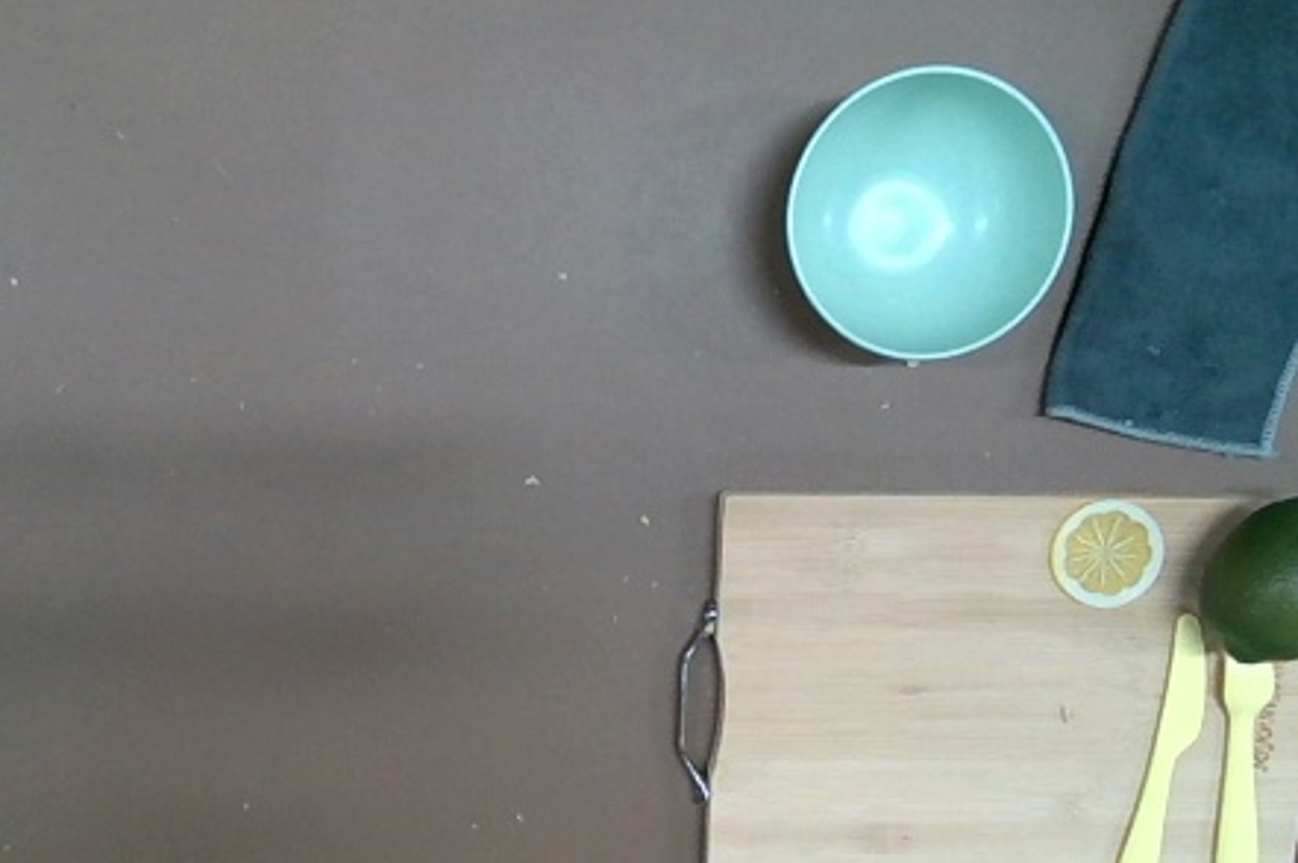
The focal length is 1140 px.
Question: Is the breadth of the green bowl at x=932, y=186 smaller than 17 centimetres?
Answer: yes

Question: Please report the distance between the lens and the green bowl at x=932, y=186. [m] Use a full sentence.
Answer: The green bowl at x=932, y=186 lies at roughly 0.562 metres from the camera.

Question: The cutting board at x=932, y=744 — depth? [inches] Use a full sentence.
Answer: From where the picture was taken, the cutting board at x=932, y=744 is about 24.4 inches away.

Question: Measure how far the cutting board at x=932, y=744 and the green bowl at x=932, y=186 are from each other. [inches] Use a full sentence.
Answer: A straight line from the cutting board at x=932, y=744 to the green bowl at x=932, y=186 would be 11.6 inches long.

